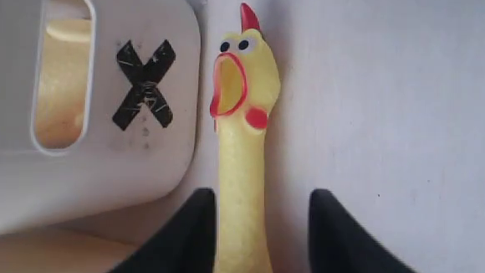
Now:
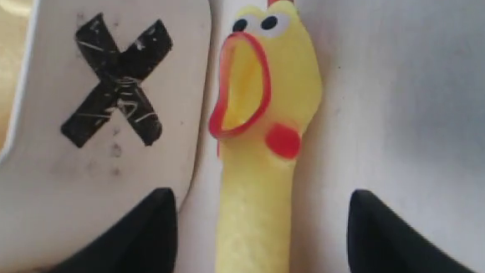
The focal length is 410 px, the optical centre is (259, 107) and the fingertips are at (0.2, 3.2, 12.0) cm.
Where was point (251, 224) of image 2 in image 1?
[239, 170]
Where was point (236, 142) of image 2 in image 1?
[226, 121]
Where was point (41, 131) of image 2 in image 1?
[101, 121]
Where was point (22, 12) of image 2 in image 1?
[66, 38]
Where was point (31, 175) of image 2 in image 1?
[97, 149]
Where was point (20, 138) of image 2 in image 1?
[90, 127]
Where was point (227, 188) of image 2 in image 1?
[223, 149]
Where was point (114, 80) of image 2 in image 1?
[141, 84]
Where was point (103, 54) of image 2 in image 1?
[133, 67]
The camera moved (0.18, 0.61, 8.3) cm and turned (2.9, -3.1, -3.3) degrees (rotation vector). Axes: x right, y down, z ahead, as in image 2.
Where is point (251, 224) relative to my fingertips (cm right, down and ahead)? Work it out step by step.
Match in image 1: (239, 170)
Lens distortion: small
Corrected for the turn = (239, 170) rotated by (-2.9, 3.1, 3.3) degrees = (257, 191)
Shift in y = 191 − 224 = -33 px
Pixels from centre = 191 − 107 = 84 px
Depth = (focal length × move down − pixels from centre × move ahead) ÷ shift = (410 × 0.61 − 84 × 8.3) ÷ (-33) = (250.1 − 697.2) ÷ (-33) = -447.1 ÷ (-33) = 13.5 cm
Right of the camera = (x − centre x) × depth ÷ focal length = (251 − 259) × 13.5 ÷ 410 = -0.3 cm
Down from the camera = (y − centre y) × depth ÷ focal length = (224 − 107) × 13.5 ÷ 410 = 3.9 cm
From the fingertips = (right, down, depth) − fingertips = (-0.3, 3.9, 13.5) − (0.2, 3.2, 12.0) = (-0.5, 0.7, 1.5) cm
Between the fingers? maybe
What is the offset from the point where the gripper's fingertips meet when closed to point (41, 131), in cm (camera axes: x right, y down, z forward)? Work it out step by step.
Match in image 1: (101, 121)
Lens distortion: small
Corrected for the turn = (101, 121) rotated by (-2.9, 3.1, 3.3) degrees = (125, 133)
Shift in x = 125 − 41 = 84 px
Pixels from centre = 125 − 259 = -134 px
Depth = (focal length × move right − pixels from centre × move ahead) ÷ shift = (410 × 0.18 − (-134) × 8.3) ÷ 84 = (73.8 − (-1112.2)) ÷ 84 = 1186 ÷ 84 = 14.1 cm
Right of the camera = (x − centre x) × depth ÷ focal length = (41 − 259) × 14.1 ÷ 410 = -7.5 cm
Down from the camera = (y − centre y) × depth ÷ focal length = (131 − 107) × 14.1 ÷ 410 = 0.8 cm
From the fingertips = (right, down, depth) − fingertips = (-7.5, 0.8, 14.1) − (0.2, 3.2, 12.0) = (-7.7, -2.4, 2.1) cm
Between the fingers? no
